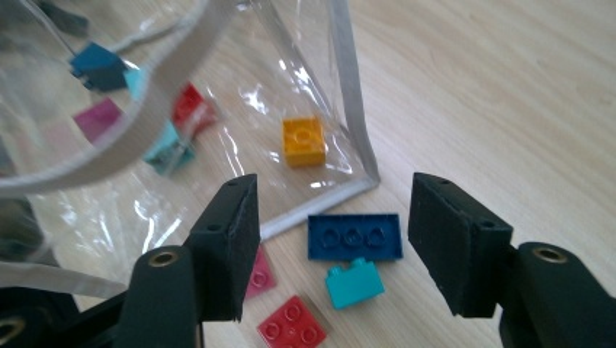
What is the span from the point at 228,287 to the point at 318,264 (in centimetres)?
15.9

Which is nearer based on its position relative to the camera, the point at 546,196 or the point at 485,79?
the point at 546,196

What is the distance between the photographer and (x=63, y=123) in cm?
28.6

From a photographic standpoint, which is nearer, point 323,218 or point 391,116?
point 323,218

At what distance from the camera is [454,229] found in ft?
0.254

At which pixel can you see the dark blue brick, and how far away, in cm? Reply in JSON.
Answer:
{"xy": [356, 237], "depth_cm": 22.0}

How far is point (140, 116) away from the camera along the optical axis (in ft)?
0.316

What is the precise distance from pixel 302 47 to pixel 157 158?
0.168 meters

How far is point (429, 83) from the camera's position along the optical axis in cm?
27.8

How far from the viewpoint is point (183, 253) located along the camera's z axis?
0.220ft

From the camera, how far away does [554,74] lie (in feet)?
0.896

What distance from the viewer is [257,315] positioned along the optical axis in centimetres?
21.3

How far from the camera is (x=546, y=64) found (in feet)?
0.912

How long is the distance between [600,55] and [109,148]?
0.380 metres

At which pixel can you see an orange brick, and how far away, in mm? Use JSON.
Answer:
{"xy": [304, 141], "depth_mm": 237}

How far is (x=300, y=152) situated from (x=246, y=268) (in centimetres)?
15.3

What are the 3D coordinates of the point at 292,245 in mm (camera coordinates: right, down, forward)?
(-11, 52, 230)

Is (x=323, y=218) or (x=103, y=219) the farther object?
(x=103, y=219)

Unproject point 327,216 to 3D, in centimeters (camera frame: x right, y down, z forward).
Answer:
(1.4, 3.0, 22.3)
